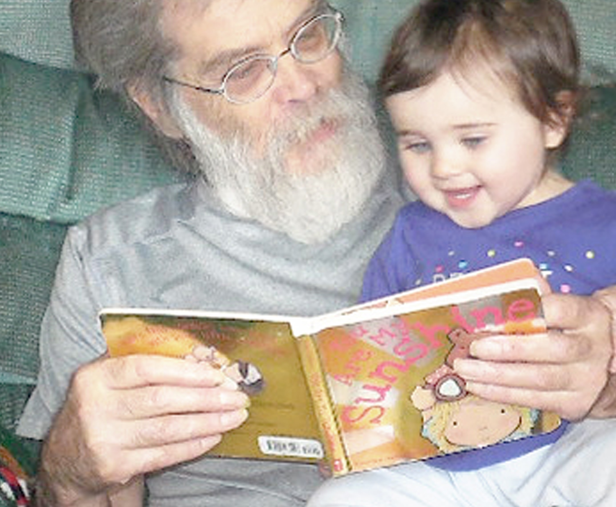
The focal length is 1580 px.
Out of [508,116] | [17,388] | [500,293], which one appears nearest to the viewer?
[500,293]

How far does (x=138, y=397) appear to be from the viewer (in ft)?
4.50

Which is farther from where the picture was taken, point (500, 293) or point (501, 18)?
point (501, 18)

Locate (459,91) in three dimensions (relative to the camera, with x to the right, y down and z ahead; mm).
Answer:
(147, -157, 1522)

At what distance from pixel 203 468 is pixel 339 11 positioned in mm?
528

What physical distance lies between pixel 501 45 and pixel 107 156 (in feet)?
1.86

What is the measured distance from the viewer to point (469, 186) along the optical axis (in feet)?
5.04

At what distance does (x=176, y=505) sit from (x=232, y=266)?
263 millimetres

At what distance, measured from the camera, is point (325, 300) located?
170 centimetres

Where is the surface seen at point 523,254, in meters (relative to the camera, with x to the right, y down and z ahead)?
(0.22, 0.00, 1.57)

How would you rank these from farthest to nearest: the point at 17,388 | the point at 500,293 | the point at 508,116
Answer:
the point at 17,388
the point at 508,116
the point at 500,293

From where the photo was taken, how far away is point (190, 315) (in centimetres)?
130

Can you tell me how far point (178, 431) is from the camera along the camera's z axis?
1.38 metres

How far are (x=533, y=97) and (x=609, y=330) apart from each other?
0.26m

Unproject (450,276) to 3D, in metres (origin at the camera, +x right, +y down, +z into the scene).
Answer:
(0.14, 0.02, 1.51)

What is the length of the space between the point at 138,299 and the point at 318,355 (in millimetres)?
456

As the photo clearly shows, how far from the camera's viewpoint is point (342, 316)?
1265 millimetres

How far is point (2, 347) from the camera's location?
1.83 metres

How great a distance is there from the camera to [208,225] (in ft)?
5.69

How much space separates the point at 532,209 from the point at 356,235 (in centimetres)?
23

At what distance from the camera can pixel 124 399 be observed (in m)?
1.39

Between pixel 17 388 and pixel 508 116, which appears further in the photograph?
pixel 17 388
